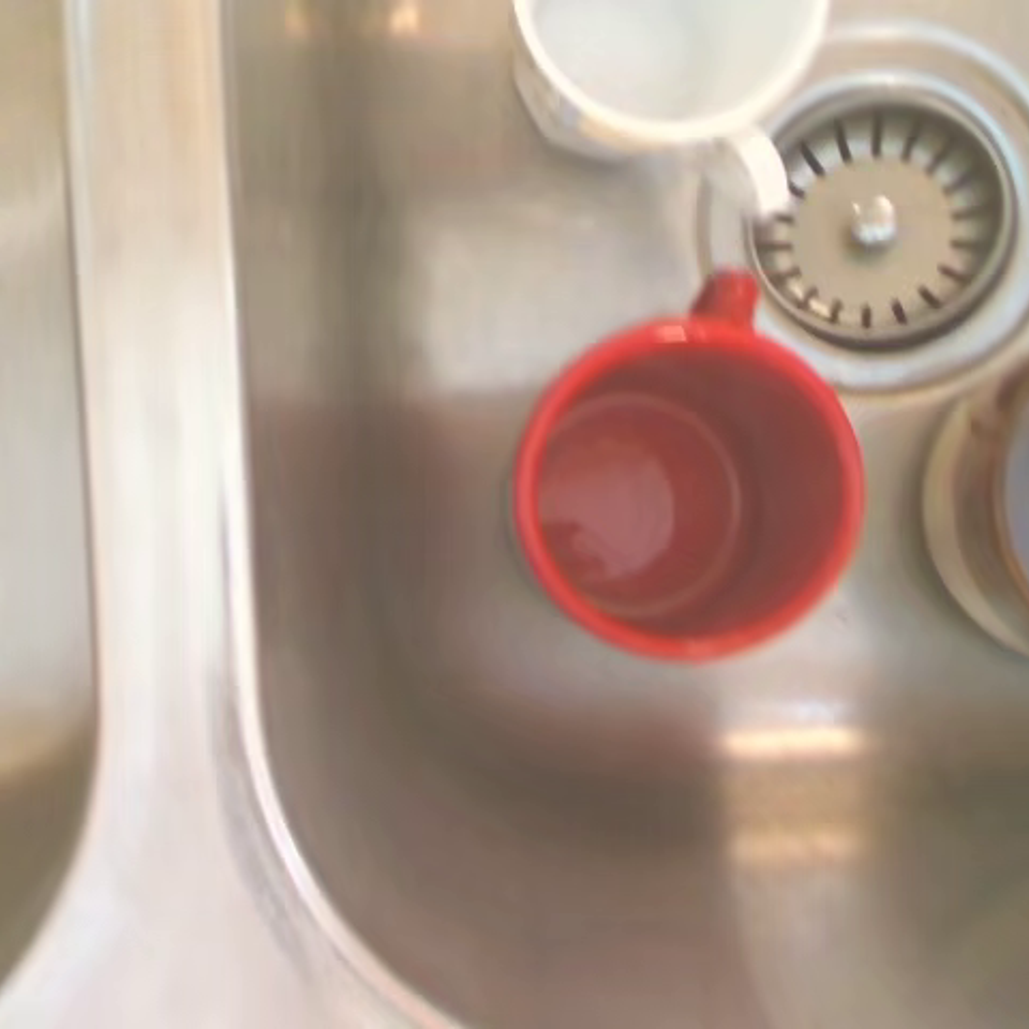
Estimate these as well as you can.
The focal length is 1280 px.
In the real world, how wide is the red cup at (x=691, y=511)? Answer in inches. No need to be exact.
4 inches
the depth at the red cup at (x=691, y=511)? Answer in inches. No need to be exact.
17 inches
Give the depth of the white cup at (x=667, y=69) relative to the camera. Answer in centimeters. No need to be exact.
40 centimeters
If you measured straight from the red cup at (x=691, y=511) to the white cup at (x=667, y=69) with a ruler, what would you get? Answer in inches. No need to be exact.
5 inches
